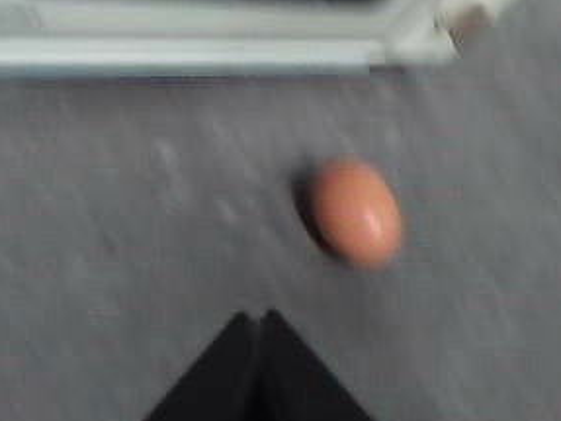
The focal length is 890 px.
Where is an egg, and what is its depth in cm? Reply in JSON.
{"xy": [354, 210], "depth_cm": 46.6}
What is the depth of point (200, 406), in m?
0.09
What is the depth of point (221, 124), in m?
0.49
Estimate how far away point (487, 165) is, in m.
0.60
